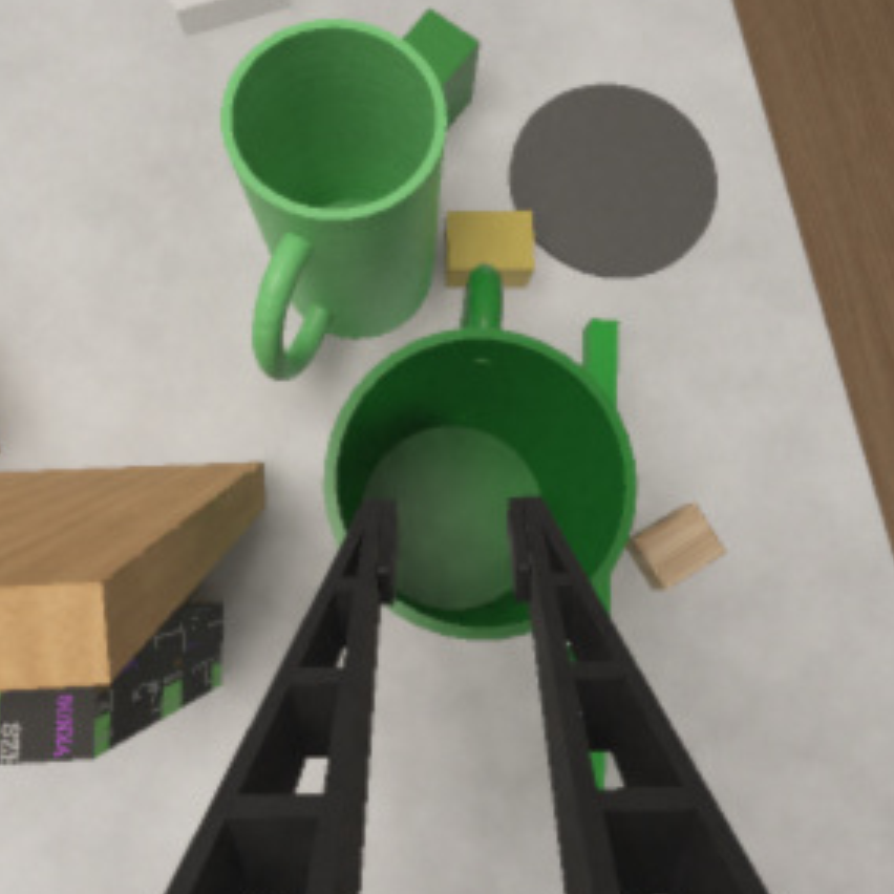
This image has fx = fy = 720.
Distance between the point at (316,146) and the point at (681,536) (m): 0.202
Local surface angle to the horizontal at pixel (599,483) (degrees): 90
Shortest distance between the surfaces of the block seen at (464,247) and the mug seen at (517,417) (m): 0.032
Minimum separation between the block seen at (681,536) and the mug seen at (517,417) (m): 0.030
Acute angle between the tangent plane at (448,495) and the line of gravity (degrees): 90
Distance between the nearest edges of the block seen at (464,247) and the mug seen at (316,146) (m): 0.005
